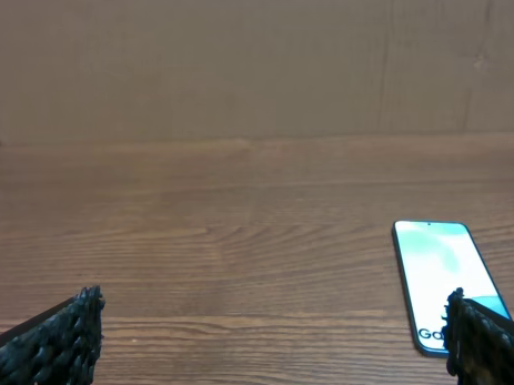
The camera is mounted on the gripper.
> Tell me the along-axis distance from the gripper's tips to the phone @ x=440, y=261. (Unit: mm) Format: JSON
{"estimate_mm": 201}
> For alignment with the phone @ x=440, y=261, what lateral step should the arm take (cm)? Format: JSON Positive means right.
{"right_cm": 15.3}
